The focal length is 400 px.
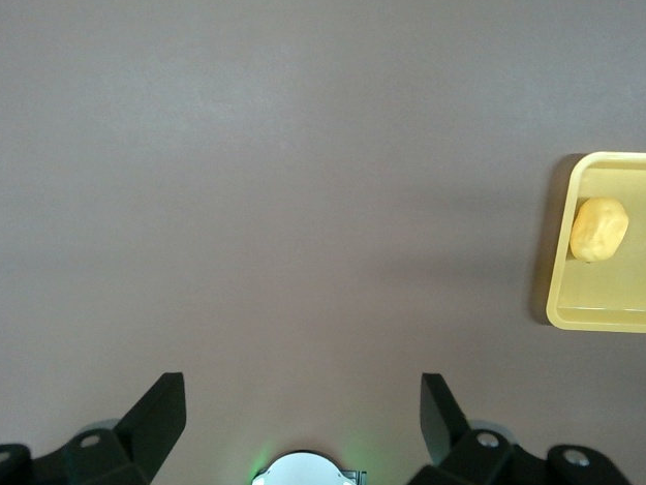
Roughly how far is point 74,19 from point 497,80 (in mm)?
572

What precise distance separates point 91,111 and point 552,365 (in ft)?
2.591

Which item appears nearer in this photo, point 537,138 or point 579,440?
point 537,138

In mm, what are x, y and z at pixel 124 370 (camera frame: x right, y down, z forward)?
(-333, 215, 669)

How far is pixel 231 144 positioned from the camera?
57.0 cm

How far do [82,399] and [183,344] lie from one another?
22.0cm

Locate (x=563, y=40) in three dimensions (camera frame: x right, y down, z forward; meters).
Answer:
(0.312, -0.261, 0.513)

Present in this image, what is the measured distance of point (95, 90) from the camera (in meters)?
0.564

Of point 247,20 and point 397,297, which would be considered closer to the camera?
point 247,20

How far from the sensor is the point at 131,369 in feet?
2.192

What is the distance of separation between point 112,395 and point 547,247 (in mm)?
742

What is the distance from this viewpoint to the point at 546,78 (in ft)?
1.721

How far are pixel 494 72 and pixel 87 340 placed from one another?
2.429ft

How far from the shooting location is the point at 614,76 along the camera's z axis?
20.44 inches

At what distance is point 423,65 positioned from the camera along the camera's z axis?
53.1cm

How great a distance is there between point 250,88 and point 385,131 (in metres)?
0.193

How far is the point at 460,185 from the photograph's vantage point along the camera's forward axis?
564 mm

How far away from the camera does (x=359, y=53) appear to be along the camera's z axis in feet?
1.743

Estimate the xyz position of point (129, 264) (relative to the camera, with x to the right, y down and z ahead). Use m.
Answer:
(-0.300, 0.034, 0.623)

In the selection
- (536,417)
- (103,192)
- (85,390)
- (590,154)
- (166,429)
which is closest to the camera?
(166,429)

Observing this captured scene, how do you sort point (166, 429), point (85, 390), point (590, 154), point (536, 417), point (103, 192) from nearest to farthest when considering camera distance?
point (166, 429), point (590, 154), point (103, 192), point (536, 417), point (85, 390)

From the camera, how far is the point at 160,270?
2.042ft
